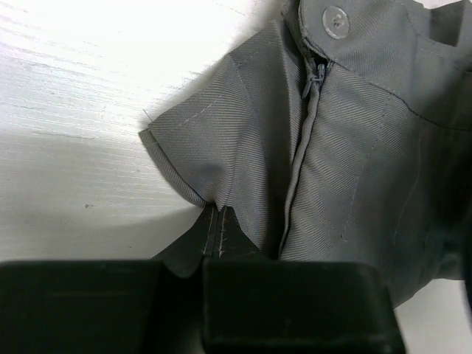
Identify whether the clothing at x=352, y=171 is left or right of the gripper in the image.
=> right
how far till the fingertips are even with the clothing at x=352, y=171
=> 3.0 centimetres
